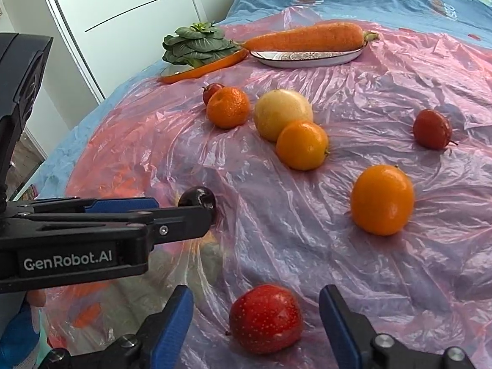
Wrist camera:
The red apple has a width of 0.034 metres.
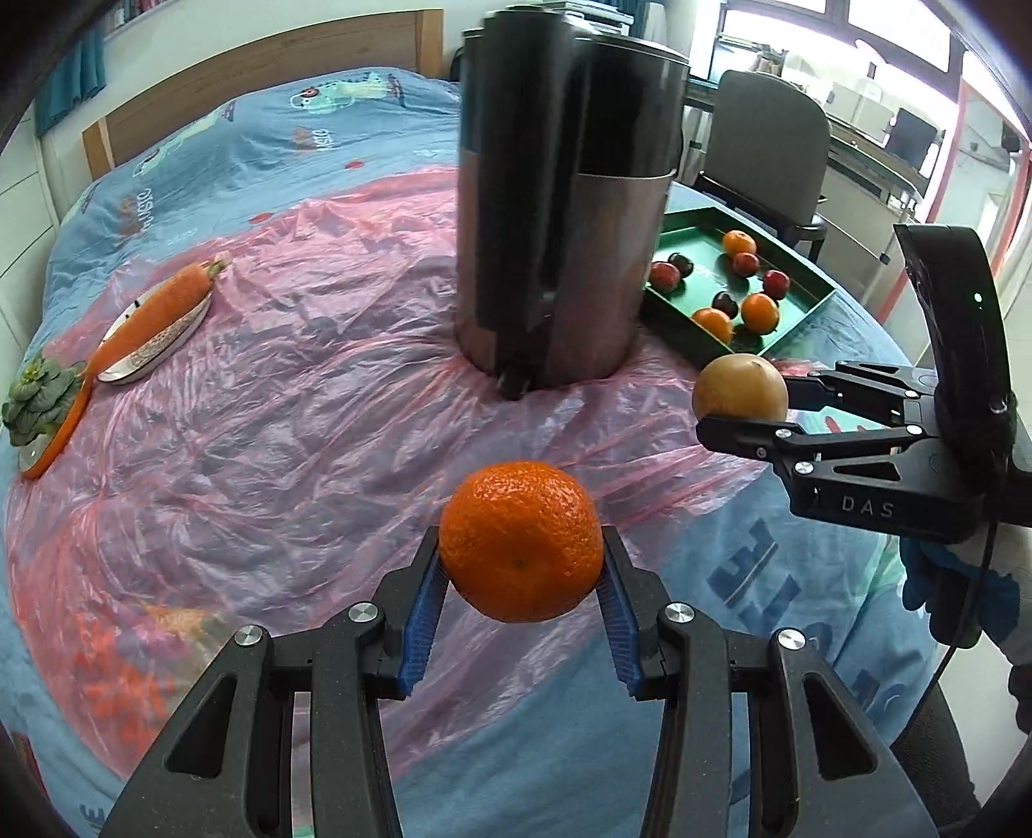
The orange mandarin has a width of 0.043 metres.
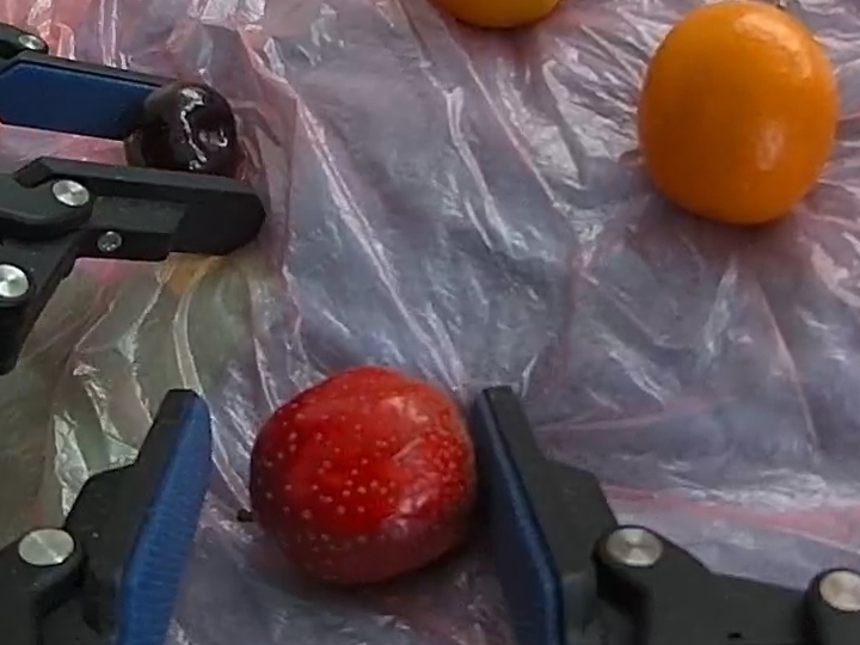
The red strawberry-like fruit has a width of 0.033 metres.
